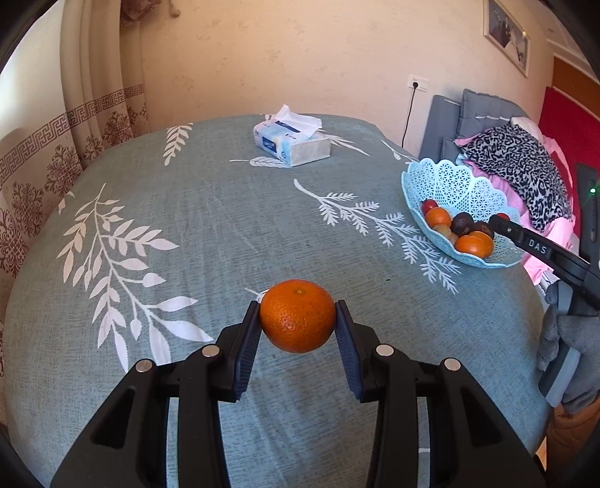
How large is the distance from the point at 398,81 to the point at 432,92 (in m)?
0.32

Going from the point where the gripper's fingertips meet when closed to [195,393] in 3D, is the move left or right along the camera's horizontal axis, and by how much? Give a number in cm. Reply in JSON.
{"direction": "left", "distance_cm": 3.0}

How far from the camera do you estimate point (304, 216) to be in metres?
0.29

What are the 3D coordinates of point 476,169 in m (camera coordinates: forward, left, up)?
(1.047, -1.104, 0.481)

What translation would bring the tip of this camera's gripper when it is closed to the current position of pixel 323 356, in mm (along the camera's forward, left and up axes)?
(41, -21, -53)

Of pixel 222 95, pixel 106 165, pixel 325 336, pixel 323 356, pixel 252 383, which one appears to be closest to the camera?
pixel 325 336

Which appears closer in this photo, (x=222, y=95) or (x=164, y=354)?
(x=164, y=354)

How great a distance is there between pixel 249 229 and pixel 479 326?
291 millimetres

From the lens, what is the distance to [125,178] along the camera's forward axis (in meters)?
0.33

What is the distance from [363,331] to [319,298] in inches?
1.10

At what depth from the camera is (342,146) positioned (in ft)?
1.48

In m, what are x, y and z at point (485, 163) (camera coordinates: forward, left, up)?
(0.999, -1.158, 0.519)

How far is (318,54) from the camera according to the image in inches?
33.29

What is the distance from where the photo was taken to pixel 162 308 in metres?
0.19

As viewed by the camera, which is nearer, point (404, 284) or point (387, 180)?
point (404, 284)

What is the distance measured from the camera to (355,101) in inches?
42.44

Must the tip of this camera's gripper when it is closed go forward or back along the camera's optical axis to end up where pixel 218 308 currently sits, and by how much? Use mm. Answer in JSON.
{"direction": "forward", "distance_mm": 64}

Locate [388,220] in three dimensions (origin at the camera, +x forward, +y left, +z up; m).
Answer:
(0.297, -0.124, 0.038)

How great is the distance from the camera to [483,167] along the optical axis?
1.00 metres

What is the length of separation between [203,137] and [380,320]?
470 millimetres

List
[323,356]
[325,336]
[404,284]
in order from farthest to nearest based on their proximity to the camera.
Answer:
1. [404,284]
2. [323,356]
3. [325,336]

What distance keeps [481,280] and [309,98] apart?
3.752ft

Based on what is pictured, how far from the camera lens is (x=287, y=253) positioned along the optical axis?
24.6cm

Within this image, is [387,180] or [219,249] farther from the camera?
[387,180]

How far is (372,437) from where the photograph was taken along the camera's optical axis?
12.1 centimetres

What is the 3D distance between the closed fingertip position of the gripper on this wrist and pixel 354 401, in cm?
9.3

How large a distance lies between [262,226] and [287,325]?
0.18 metres
